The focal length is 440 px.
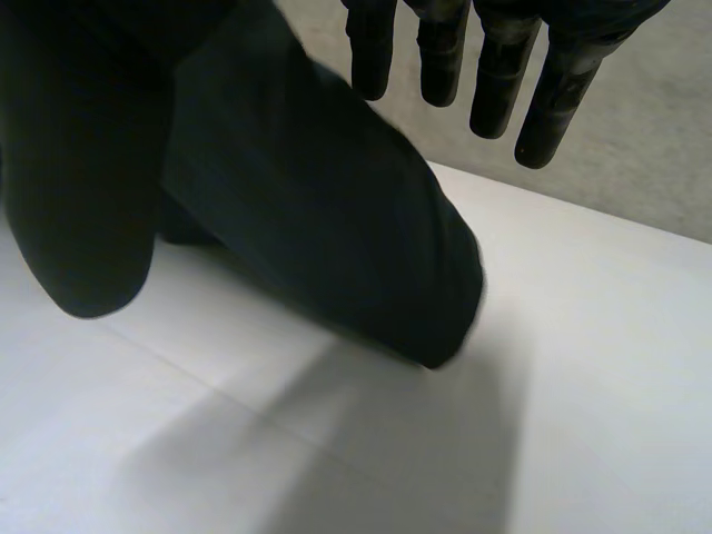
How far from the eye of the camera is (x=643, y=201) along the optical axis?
1.802ft

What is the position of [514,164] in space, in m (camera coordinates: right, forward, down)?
(0.224, 0.602, -0.137)

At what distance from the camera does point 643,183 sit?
1.780ft

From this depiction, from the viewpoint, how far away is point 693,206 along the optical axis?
527 millimetres

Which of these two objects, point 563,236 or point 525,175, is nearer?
point 563,236

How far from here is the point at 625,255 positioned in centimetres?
42.9

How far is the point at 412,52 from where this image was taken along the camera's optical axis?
2.011 ft

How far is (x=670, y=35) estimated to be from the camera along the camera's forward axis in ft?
1.594

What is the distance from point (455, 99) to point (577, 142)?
17.0 cm

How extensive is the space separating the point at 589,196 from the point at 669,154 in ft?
0.317

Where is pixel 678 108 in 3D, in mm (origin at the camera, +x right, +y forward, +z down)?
(379, 504, -180)

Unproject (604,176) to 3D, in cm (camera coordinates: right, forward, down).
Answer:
(32.4, 55.9, -11.2)

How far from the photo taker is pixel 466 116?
60.9 centimetres

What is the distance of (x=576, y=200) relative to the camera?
0.582m

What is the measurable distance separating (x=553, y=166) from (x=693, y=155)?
151mm

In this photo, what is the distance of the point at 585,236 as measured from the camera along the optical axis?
46.5cm

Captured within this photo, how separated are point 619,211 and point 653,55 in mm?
185

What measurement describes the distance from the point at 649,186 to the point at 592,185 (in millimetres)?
63

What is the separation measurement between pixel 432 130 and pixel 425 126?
0.47 inches
